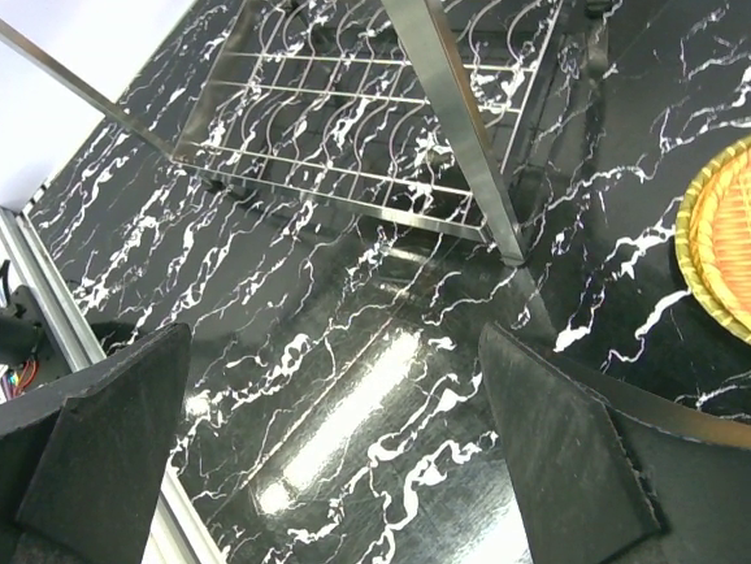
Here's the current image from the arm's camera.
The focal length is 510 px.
> Is the round woven plate seen at (x=708, y=243) sitting left or right of the fingertips?
right
> how much further does the gripper need to advance to be level with the round woven plate seen at (x=708, y=243)
(Unit: centimetres)
15.6
